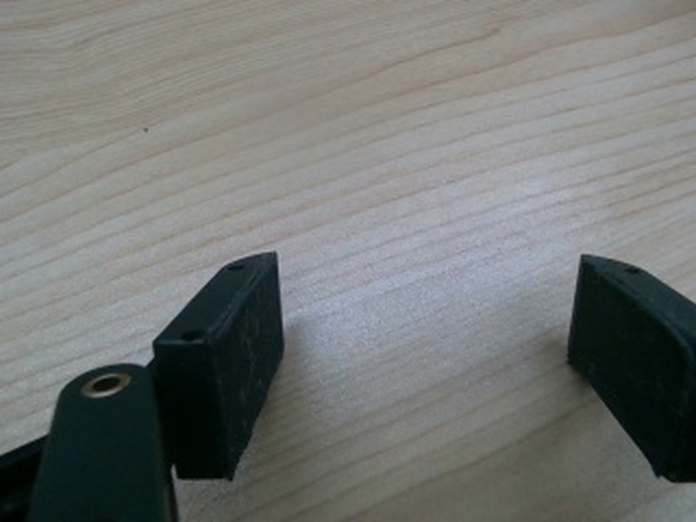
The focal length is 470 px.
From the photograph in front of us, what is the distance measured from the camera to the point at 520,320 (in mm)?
107

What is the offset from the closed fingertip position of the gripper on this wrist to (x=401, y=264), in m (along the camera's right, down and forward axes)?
(-0.004, -0.007, 0.004)

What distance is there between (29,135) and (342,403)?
123 millimetres

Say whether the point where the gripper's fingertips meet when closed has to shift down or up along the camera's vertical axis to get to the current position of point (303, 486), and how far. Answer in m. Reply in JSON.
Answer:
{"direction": "down", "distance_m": 0.036}

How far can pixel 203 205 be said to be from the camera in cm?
12.9

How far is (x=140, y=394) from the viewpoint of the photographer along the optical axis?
0.061 m

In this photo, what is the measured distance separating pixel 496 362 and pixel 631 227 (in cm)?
5.3

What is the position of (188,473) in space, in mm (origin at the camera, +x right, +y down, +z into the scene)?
(-23, 30, 69)

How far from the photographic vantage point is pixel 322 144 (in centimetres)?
13.8

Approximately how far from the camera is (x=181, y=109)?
148 millimetres

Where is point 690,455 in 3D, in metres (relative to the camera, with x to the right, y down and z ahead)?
(0.046, 0.026, 0.060)

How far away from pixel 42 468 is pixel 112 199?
0.314ft

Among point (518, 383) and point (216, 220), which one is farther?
point (216, 220)

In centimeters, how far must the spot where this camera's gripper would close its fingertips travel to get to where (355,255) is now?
1.9

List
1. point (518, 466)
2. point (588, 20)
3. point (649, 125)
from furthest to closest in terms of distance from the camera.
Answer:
point (588, 20), point (649, 125), point (518, 466)

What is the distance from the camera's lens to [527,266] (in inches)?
4.48

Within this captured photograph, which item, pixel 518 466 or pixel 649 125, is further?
pixel 649 125

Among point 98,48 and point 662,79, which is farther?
point 98,48

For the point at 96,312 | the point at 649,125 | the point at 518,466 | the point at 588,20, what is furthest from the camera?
the point at 588,20

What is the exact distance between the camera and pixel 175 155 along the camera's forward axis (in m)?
0.139

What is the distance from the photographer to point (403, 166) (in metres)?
0.132

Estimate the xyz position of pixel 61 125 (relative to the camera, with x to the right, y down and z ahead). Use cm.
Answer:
(-8.6, -4.1, 14.7)

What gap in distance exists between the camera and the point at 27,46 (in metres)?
0.167

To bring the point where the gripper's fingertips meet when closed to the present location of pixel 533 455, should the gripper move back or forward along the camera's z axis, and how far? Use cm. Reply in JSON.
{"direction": "back", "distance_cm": 2.0}

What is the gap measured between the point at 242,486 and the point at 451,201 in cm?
8.3

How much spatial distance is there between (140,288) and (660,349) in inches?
4.27

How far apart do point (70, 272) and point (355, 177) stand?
0.249 feet
